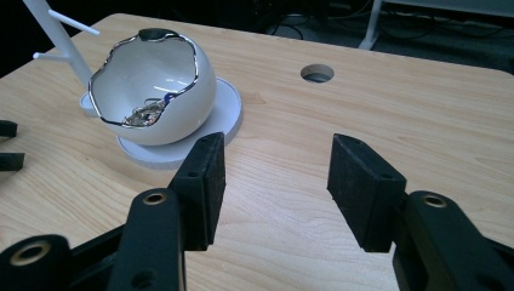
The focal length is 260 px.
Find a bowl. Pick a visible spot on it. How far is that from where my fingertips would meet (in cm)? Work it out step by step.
Where the fingertips would meet: pixel (277, 160), depth: about 11.2 cm
Bowl: pixel (152, 84), depth: about 33.9 cm
Forward = object depth - fingertip depth = 33.9 - 11.2 = 22.7 cm
Right of the fingertips: about -14.4 cm
Down from the fingertips: about -8.5 cm
Distance = sqrt(forward^2 + right^2 + down^2) = sqrt(22.7^2 + (-14.4)^2 + (-8.5)^2) = 28.2 cm
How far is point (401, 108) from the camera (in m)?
0.335
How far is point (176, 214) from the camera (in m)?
0.064
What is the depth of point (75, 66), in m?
0.347
